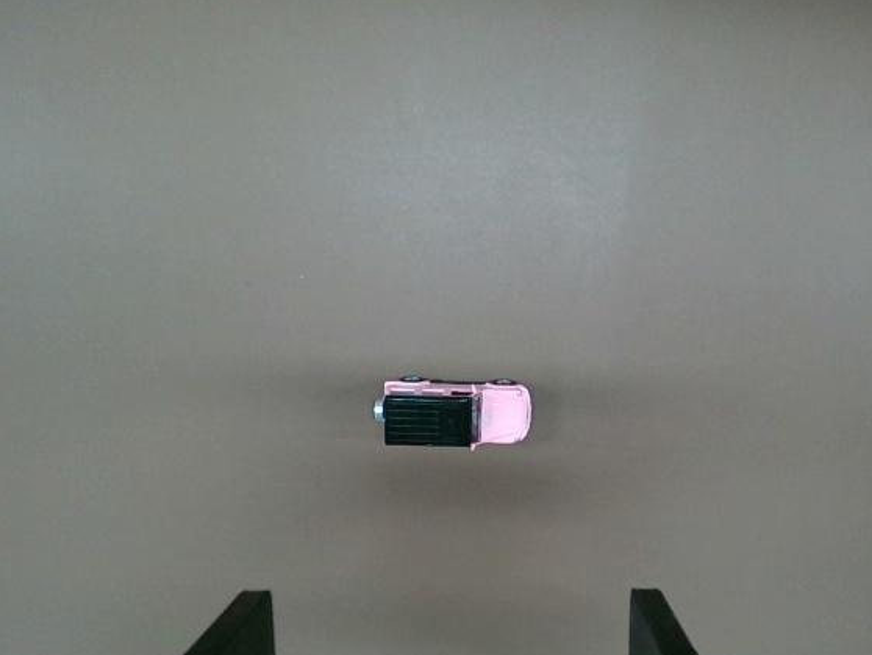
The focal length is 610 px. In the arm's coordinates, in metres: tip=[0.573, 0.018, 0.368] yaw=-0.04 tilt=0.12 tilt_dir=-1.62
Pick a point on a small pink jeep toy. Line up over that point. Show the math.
Small pink jeep toy: pixel (421, 411)
Spot straight below the gripper: (479, 356)
Gap right in the picture ~ -0.047 m
Gap up in the picture ~ -0.034 m
Picture right, in the arm's axes = (cos(yaw), sin(yaw)) = (cos(-0.04), sin(-0.04)) = (0.999, -0.040)
Picture up, in the arm's axes = (-sin(yaw), cos(yaw)) = (0.040, 0.999)
Move = gap right * picture right + gap up * picture up = -0.047 * (0.999, -0.040) + (-0.034) * (0.040, 0.999) = (-0.048, -0.032) m
Target = tip + move = (0.573, 0.018) + (-0.048, -0.032) = (0.525, -0.014) m
Distance to move = sqrt((-0.048)**2 + (-0.032)**2) = 0.058 m
Lined up before the move (within 0.02 m)? 0.058 >= 0.02, so no
